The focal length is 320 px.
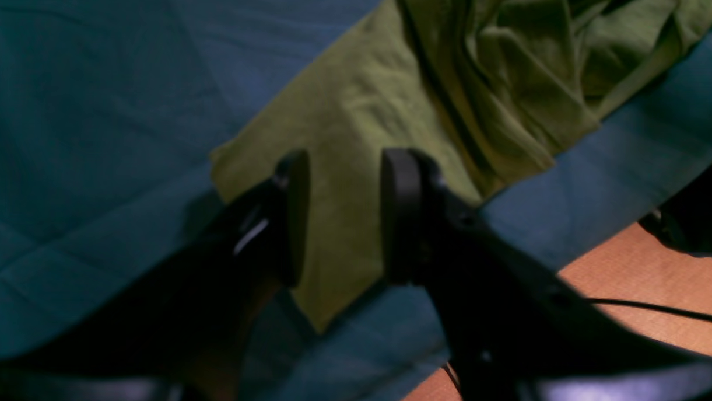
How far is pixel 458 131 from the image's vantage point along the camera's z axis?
6.35 inches

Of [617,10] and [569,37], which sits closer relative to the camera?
[569,37]

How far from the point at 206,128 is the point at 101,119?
6.7 centimetres

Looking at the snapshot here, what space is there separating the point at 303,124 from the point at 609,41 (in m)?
0.177

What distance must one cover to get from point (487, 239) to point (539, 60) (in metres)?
0.121

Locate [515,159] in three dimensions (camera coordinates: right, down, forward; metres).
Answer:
(0.079, -0.021, 0.158)

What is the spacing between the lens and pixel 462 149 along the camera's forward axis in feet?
0.532

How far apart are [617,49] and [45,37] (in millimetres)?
352

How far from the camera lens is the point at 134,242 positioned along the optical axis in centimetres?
19.0

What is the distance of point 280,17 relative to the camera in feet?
0.681

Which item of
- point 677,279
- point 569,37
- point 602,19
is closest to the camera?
point 569,37

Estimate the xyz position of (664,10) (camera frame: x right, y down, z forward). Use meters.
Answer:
(0.180, -0.111, 0.181)

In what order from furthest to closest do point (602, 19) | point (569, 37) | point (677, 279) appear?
point (677, 279)
point (602, 19)
point (569, 37)

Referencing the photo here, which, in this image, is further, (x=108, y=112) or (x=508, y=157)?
(x=108, y=112)

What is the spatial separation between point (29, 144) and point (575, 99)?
312mm

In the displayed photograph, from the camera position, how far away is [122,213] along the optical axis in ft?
0.630

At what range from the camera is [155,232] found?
19.1cm

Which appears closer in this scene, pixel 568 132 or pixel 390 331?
pixel 568 132

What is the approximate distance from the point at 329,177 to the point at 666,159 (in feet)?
0.727

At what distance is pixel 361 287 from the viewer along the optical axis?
0.145 metres

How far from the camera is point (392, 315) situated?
0.622 feet

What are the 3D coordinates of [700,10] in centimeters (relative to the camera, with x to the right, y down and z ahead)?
(21.6, -11.9, 19.3)

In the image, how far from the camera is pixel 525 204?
198 millimetres
